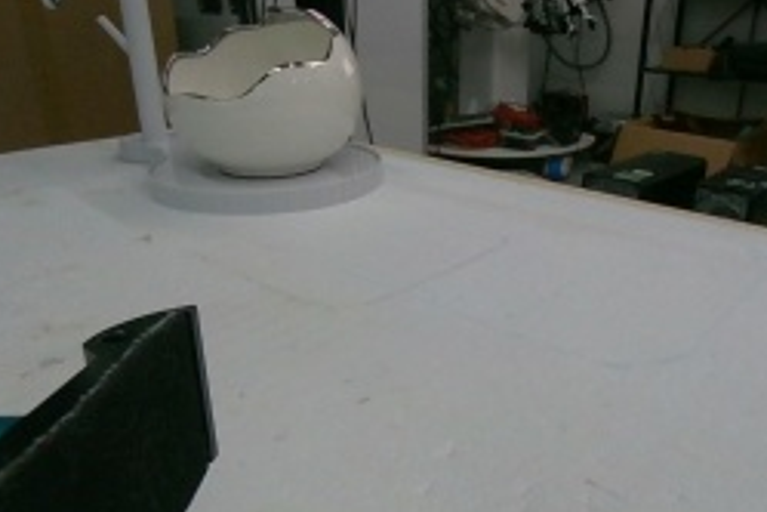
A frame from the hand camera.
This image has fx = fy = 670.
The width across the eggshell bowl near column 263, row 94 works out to 12.0 centimeters.
